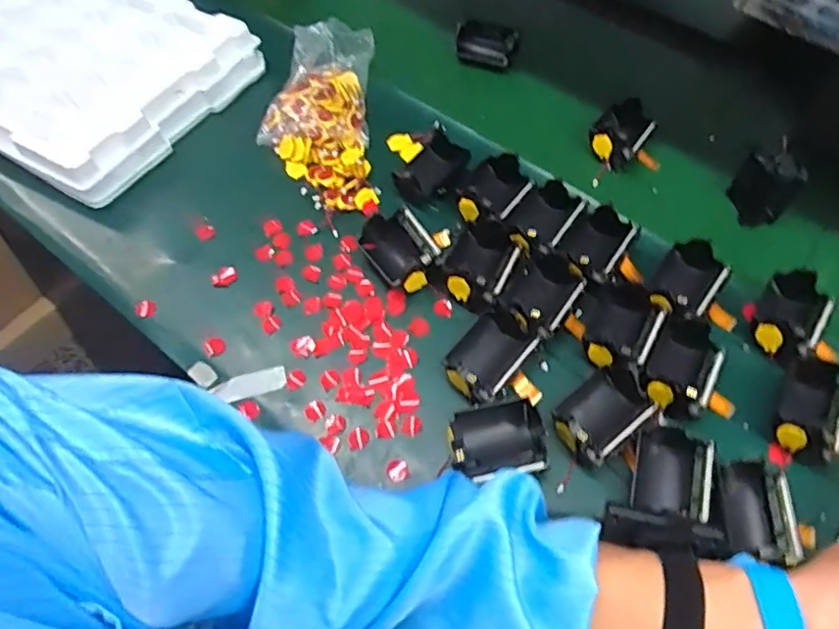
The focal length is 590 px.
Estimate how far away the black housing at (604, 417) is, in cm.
44.9
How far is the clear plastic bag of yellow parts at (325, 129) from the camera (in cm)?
60.9
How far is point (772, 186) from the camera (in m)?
0.547
